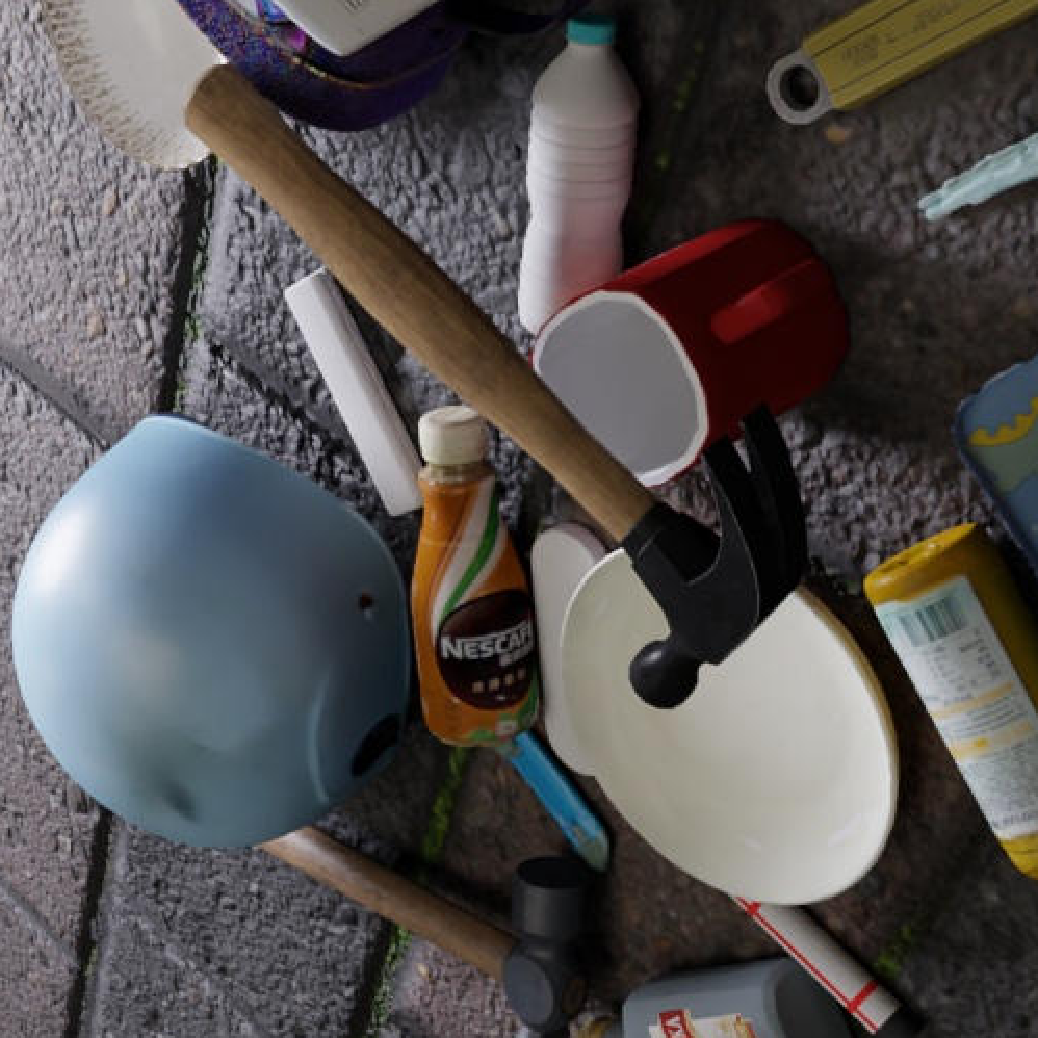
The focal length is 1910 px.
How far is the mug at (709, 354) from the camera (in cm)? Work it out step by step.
Endpoints: (575, 418), (828, 268)
Physical span ≈ 11.5 cm
Span in the image = sqrt((828 - 575)^2 + (418 - 268)^2) = 294 px
Depth = focal length * physical span / span in the image = 1910 * 11.5 / 294 = 74.7 cm
